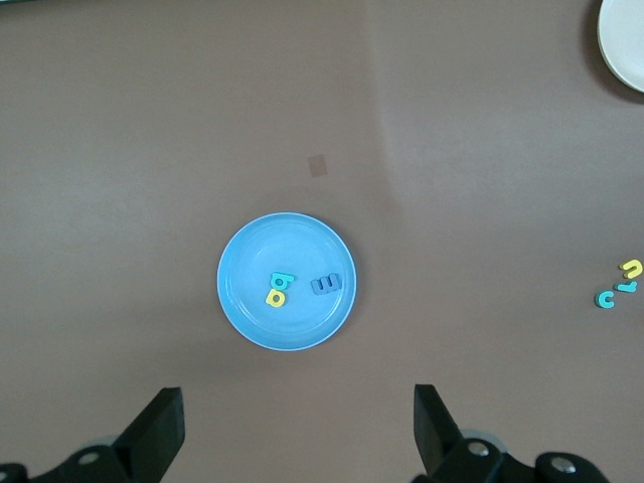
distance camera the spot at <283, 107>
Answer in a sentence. The estimated depth of the spot at <283, 107> from the camera is 55.7 cm.
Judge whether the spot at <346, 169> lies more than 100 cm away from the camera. no
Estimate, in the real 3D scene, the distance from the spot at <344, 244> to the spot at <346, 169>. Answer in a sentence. The segment joining the spot at <344, 244> and the spot at <346, 169> has a length of 10.8 cm.
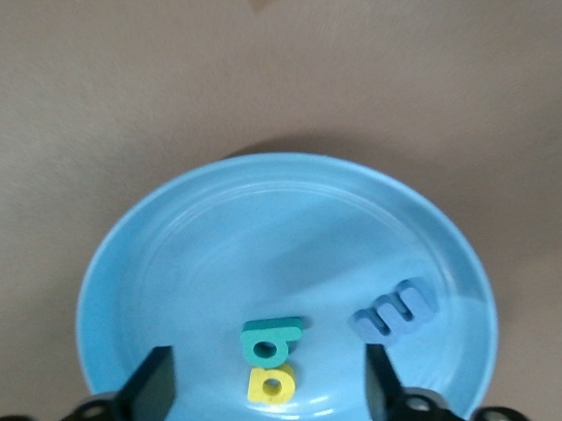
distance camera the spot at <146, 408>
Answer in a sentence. The estimated depth of the spot at <146, 408> from the camera is 12.9 cm.
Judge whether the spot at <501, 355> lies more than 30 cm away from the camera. no
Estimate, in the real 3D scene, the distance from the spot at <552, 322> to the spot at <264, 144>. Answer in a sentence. The segment joining the spot at <552, 322> and the spot at <264, 144> has a length of 17.6 cm.
